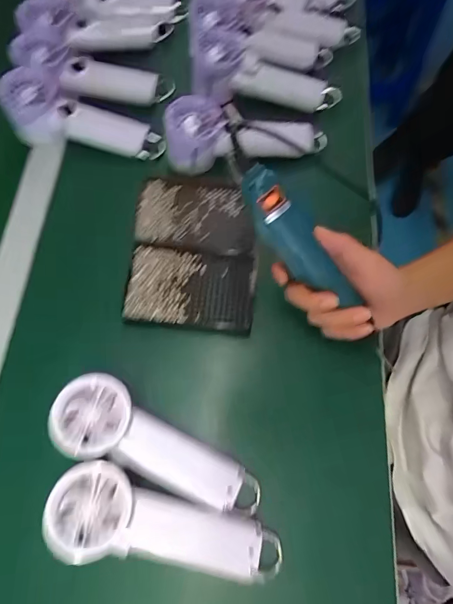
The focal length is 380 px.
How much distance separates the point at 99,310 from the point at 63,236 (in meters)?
0.203

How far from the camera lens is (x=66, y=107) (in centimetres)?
46.8

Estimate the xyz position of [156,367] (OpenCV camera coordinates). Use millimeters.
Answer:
(-170, 161, 920)

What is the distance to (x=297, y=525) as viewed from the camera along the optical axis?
0.478 m

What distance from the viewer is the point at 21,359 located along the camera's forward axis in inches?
31.76

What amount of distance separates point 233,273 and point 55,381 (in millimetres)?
623

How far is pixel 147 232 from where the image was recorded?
0.429 metres

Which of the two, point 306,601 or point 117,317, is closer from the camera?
point 306,601

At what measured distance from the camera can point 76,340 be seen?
2.717ft

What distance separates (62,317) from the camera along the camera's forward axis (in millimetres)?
784

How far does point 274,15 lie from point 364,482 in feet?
2.092

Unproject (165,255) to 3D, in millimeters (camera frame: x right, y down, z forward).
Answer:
(-69, -52, 421)

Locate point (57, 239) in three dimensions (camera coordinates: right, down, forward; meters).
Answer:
(-0.290, -0.108, 0.646)

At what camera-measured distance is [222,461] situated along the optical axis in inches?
13.46

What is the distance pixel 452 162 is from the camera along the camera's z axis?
1110mm

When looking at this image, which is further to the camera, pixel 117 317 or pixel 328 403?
pixel 117 317

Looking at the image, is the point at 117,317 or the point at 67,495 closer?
the point at 67,495

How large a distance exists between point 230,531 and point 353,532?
0.228 metres

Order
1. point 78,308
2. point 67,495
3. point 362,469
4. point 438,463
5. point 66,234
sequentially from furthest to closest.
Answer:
point 78,308 → point 66,234 → point 362,469 → point 438,463 → point 67,495

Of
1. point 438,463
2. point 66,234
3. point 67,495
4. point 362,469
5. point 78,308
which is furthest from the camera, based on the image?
point 78,308

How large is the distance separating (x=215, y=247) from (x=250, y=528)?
0.915 ft

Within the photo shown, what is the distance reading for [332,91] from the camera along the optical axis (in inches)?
19.11

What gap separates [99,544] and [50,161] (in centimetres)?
44.5
